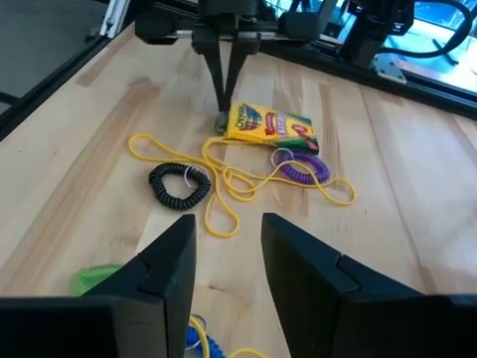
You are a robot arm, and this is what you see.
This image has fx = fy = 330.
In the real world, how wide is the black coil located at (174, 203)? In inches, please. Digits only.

1.9

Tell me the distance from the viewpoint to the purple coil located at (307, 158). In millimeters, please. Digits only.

347

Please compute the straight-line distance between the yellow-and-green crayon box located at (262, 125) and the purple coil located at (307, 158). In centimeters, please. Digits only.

5.9

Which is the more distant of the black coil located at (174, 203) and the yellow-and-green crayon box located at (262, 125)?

yellow-and-green crayon box

